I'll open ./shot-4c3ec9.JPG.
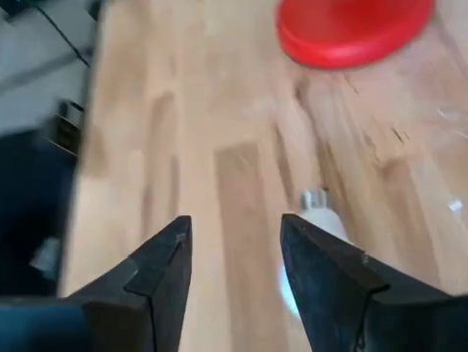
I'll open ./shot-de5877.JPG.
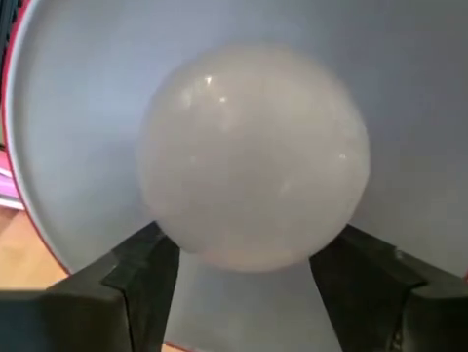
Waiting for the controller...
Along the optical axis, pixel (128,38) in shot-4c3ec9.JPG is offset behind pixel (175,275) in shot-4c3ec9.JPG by 40.8cm.
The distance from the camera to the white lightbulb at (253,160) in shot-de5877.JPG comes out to 6.9cm.
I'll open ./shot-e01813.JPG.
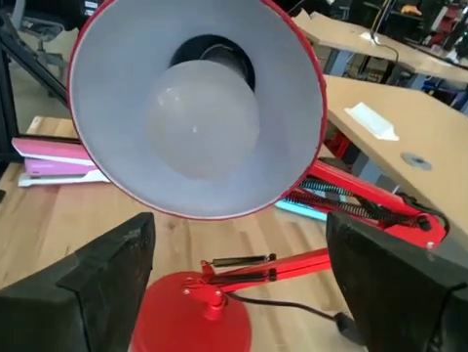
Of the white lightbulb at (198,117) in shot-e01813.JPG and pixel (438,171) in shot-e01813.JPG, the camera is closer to the white lightbulb at (198,117) in shot-e01813.JPG.
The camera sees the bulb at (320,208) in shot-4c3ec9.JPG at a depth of 26.3cm.
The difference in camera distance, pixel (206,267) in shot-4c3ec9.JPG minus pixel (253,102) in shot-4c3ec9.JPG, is -5.9cm.
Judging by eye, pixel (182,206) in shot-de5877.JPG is 7.4cm from the camera.
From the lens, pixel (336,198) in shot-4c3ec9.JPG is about 26.3cm away.
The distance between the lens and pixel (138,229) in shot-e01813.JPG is 8.6cm.
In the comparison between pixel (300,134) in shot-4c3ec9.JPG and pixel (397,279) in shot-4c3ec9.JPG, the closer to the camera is pixel (397,279) in shot-4c3ec9.JPG.
